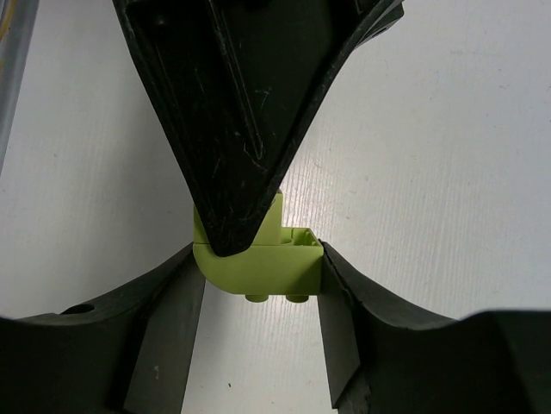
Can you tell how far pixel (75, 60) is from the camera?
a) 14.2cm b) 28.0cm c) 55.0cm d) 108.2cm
b
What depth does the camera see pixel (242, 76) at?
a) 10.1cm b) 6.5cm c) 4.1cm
a
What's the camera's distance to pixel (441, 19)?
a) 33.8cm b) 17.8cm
a
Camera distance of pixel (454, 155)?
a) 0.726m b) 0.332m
b
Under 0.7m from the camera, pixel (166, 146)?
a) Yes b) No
a
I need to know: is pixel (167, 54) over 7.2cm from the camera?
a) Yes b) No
a
